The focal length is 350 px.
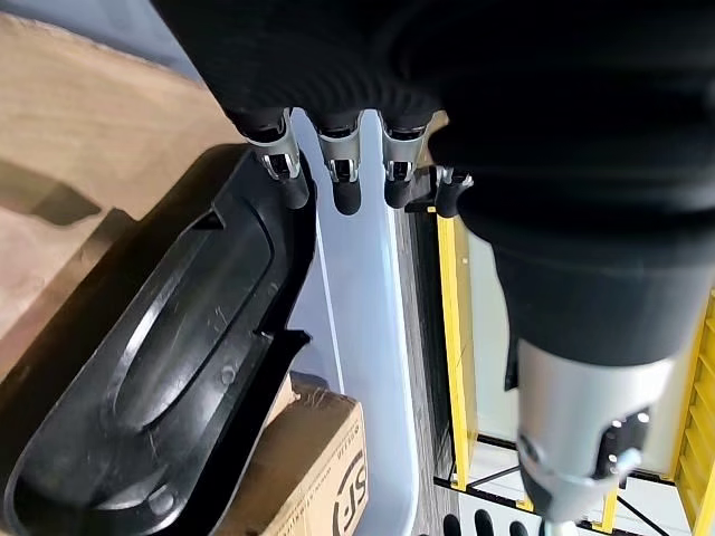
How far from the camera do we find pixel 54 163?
199mm

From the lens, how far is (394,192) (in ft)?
0.579

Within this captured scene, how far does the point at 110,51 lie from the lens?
0.225 m

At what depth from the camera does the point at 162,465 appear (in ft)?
0.788

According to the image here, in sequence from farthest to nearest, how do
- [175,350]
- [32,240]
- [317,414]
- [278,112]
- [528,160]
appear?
[317,414], [175,350], [32,240], [278,112], [528,160]

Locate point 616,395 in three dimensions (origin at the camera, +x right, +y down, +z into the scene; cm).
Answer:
(4.7, 2.0, 6.6)

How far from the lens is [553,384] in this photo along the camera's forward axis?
0.072 meters

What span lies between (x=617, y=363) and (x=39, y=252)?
26.2cm

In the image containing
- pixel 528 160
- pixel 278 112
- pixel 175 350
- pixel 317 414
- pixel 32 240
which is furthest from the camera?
pixel 317 414

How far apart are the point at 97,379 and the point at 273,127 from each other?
0.597 ft

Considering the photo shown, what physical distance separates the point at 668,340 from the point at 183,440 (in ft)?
0.934

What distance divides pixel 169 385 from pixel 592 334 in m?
0.261

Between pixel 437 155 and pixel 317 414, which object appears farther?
pixel 317 414

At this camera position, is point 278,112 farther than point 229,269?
No

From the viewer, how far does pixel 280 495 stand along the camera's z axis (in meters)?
0.277

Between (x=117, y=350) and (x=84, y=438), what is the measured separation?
2.00 inches

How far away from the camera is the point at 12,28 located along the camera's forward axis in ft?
0.581

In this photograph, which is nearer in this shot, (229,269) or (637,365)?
(637,365)

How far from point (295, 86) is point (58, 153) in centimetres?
20.6

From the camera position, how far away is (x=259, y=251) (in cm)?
31.3

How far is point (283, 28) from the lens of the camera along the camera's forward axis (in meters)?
0.062

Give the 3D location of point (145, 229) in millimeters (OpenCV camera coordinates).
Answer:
(-149, -40, 239)

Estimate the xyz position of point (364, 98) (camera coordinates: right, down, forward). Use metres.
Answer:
(0.000, -0.042, 0.077)
